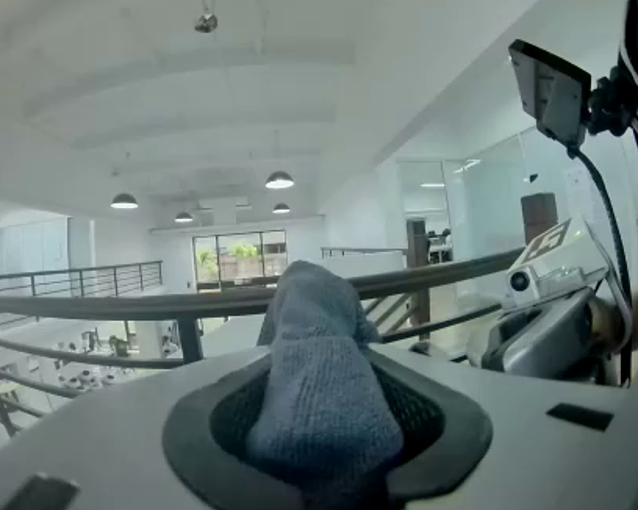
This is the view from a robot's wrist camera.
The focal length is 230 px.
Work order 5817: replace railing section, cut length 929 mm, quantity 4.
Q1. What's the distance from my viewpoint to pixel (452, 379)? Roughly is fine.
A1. 73 millimeters

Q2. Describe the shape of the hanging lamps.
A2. The hanging lamps are dome-shaped.

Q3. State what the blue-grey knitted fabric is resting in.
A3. The blue-grey knitted fabric is resting in a dark-rimmed opening with mesh sides on the pale surface.

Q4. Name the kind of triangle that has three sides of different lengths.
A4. A triangle with three sides of different lengths is called scalene.

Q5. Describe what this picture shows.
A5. A blue-grey knitted fabric sits in a dark-rimmed holder in the foreground, with a white device to the right and a bright, open two-level office with railings and hanging lamps behind.

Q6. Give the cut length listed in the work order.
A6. 929 mm

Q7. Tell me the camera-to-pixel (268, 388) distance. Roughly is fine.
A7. 79 millimeters

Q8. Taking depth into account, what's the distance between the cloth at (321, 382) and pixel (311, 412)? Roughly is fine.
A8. 10 millimeters

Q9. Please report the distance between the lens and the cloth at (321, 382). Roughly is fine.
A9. 73 millimeters

